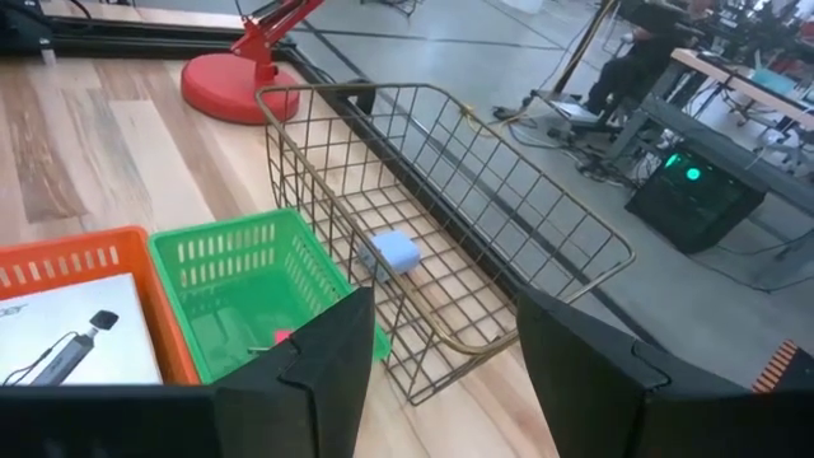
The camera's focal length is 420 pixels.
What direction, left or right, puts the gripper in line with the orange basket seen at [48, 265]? Left
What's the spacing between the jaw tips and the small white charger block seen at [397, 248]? 279 mm
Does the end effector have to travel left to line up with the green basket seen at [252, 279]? Yes
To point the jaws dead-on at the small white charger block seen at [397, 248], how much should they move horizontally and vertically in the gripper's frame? Left: 21 mm / down: 95 mm
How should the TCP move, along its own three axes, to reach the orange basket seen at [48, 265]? Left: 237 mm / down: 54 mm / forward: 138 mm
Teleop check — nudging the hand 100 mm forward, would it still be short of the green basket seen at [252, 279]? Yes
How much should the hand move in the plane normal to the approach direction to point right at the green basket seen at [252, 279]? Left: 142 mm / down: 103 mm
